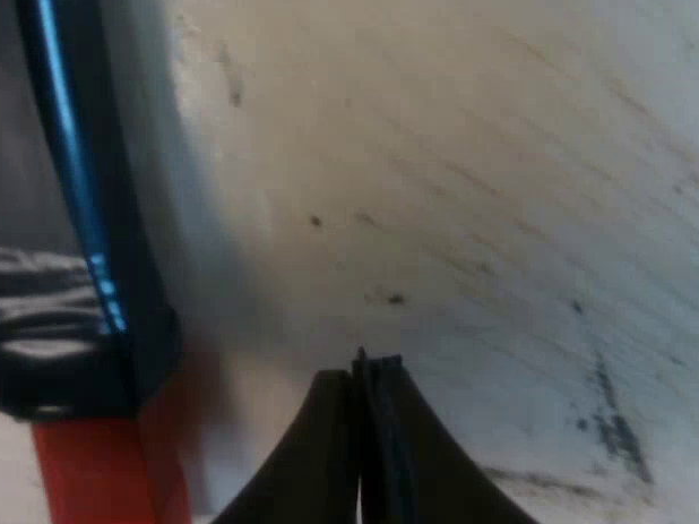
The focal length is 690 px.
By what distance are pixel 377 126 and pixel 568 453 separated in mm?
80

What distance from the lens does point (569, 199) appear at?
4.95 inches

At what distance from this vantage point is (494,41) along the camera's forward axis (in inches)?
4.59

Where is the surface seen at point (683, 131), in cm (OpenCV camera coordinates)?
(5.8, -2.3, 12.1)

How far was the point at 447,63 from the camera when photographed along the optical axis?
0.118m

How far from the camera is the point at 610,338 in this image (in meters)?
0.136

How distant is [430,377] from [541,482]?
36mm

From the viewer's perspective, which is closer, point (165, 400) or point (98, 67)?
point (98, 67)

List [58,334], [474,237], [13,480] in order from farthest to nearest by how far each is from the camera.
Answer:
[13,480] > [474,237] > [58,334]

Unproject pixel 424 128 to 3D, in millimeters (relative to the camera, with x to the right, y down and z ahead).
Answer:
(13, -23, 122)

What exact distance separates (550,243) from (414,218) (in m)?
0.026

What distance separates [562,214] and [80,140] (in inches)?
3.25

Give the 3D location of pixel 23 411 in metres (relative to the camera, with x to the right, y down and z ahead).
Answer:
(-0.053, 0.024, 0.114)

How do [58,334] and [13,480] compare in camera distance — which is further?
[13,480]

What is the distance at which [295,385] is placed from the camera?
5.57 inches

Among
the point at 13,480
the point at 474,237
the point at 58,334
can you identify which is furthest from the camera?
the point at 13,480

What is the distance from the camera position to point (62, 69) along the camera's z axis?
9.9 cm

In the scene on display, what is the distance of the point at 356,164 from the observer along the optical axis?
124 millimetres

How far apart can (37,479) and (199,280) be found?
62mm

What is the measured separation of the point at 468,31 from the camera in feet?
0.381

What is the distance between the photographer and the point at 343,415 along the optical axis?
0.098 metres

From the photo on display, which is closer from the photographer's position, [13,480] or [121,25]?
[121,25]

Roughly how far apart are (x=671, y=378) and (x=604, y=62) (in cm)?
6.4
